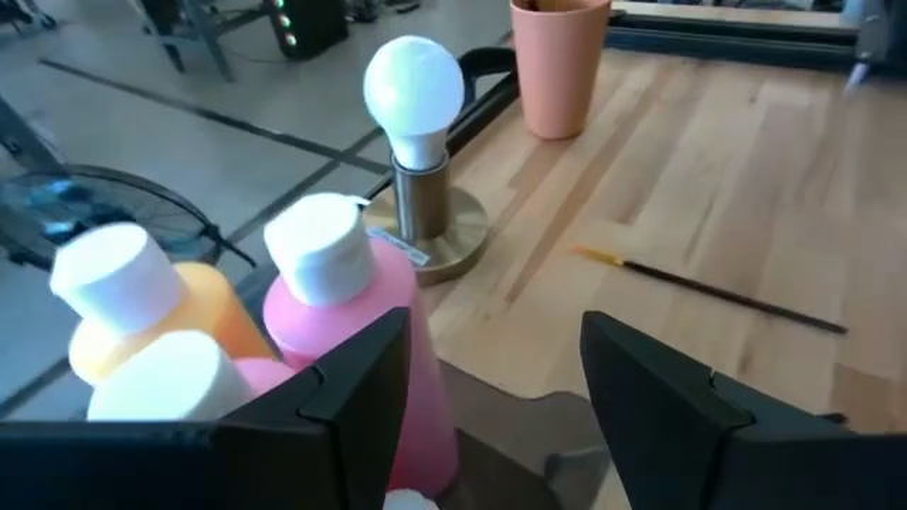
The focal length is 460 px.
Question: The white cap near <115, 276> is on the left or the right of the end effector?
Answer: left

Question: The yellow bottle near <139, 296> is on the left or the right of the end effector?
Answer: left

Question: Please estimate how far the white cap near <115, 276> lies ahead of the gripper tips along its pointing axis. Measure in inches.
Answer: 0.7

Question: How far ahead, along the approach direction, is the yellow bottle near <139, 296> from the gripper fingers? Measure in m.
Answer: 0.022

